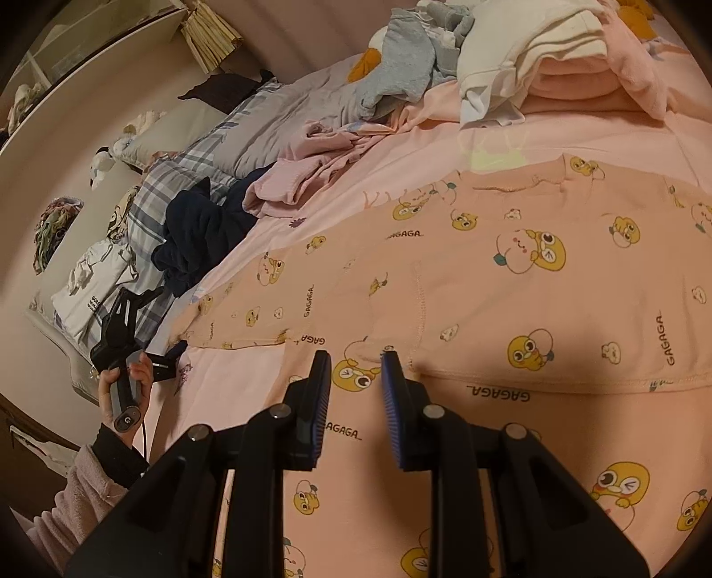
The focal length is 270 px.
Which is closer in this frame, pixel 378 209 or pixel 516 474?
pixel 516 474

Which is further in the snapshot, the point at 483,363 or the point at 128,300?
the point at 128,300

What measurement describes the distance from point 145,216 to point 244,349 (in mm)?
586

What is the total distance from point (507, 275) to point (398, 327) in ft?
0.264

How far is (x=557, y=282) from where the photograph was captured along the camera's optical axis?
0.131 metres

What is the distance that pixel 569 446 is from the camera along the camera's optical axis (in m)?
0.082

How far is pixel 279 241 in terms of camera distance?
342 mm

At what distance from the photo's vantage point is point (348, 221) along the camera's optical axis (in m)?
0.294

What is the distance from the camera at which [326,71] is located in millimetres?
838

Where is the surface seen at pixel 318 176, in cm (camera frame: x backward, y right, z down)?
(-37.7, -5.8, -16.9)

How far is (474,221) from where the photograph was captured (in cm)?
19.4

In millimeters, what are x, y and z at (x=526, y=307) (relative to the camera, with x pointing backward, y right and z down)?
(-136, 97, 9)

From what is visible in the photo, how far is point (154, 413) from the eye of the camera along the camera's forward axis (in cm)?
32.2

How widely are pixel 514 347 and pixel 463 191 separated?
0.149 meters

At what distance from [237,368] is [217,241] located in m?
0.274

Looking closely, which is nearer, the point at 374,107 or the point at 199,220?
the point at 374,107

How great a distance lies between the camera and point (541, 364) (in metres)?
0.113
